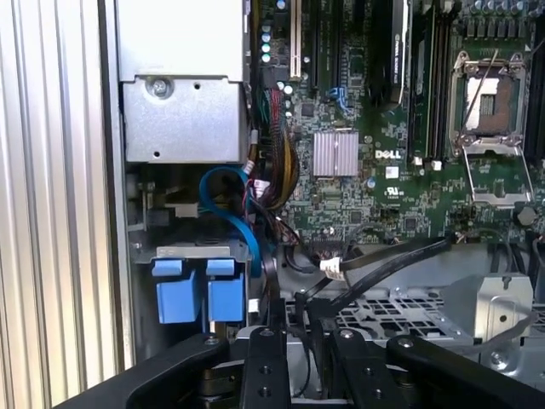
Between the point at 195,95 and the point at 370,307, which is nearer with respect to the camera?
the point at 195,95

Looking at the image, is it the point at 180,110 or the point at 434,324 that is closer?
the point at 180,110

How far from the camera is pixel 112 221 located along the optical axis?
0.185 metres

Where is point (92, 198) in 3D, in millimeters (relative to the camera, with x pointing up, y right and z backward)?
(9, -187, -346)

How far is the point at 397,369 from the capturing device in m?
0.105

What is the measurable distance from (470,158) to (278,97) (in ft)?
0.716

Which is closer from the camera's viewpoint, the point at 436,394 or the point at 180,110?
the point at 436,394

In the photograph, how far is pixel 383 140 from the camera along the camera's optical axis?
333 millimetres

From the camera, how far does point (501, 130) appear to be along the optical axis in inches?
13.21

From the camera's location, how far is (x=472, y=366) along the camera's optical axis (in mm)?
95

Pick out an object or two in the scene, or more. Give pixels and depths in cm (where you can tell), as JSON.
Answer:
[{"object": "perforated cage", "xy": [399, 311], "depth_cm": 33.1}, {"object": "black flat wire", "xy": [394, 262]}, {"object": "blue wire", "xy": [205, 189]}, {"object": "white plug", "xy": [332, 269]}]

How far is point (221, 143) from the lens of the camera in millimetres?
185

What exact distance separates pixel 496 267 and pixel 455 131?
162mm

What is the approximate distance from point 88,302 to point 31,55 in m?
0.255

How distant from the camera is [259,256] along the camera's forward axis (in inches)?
9.79

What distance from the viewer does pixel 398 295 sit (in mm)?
369

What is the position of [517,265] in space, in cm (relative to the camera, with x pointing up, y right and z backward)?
(-6.3, 26.8, -36.5)

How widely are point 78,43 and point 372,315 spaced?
1.281 feet
